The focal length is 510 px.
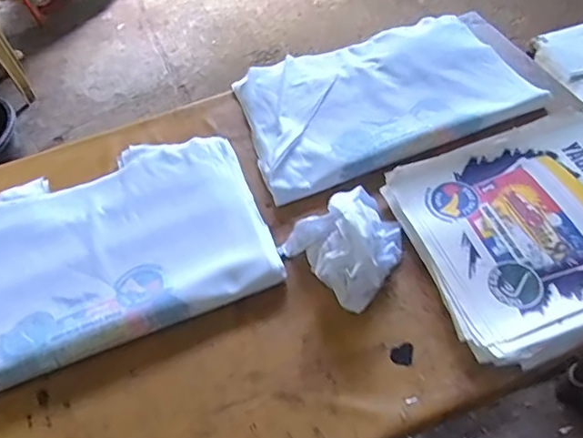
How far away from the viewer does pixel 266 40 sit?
8.689ft

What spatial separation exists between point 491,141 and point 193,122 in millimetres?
586

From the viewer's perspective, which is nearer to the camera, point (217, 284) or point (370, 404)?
point (370, 404)

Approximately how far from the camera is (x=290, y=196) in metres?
0.89

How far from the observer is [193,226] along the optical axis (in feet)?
2.84

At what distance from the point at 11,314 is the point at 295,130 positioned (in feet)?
1.80

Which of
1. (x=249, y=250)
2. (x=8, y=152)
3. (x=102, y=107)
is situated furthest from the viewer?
(x=102, y=107)

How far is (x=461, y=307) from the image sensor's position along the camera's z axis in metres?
0.72

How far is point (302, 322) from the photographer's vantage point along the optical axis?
767 mm

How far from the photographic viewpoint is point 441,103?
3.160 feet

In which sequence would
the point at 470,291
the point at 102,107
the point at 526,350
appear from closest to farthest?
the point at 526,350
the point at 470,291
the point at 102,107

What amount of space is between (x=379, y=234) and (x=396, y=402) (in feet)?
0.81

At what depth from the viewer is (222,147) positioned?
0.98 m

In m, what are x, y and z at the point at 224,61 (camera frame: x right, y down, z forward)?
(-0.339, -0.801, 2.590)

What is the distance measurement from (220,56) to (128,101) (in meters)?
0.51

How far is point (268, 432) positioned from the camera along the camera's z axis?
684 millimetres

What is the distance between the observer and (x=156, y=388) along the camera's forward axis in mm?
739

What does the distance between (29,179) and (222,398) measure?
58.5 cm

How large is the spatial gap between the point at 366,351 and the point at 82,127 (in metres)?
2.10

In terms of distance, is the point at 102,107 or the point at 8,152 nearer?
the point at 8,152

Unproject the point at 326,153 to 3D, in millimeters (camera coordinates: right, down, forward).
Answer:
(63, -120, 925)

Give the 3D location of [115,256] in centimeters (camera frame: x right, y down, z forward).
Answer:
(-28.3, 5.9, 85.5)
